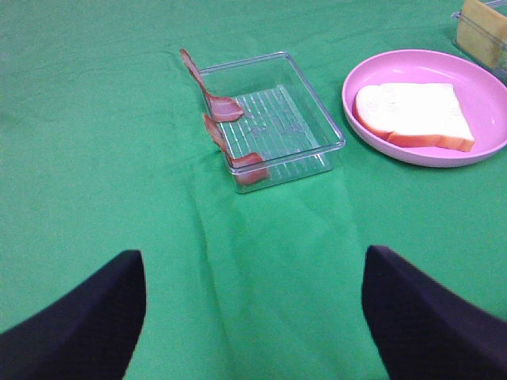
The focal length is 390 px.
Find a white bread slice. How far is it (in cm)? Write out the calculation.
Location: (410, 115)
Edges: (356, 117), (464, 117)
Apparent span = 464 - 356 = 108 px
True span ≈ 12.8 cm
Distance from the camera = focal length · true span / apparent span = 390 · 12.8 / 108 = 46.2 cm
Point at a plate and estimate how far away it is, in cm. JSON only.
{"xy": [481, 94], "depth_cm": 52.3}
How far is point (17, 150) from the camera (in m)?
0.506
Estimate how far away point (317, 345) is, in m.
0.339
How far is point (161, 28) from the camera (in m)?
0.688
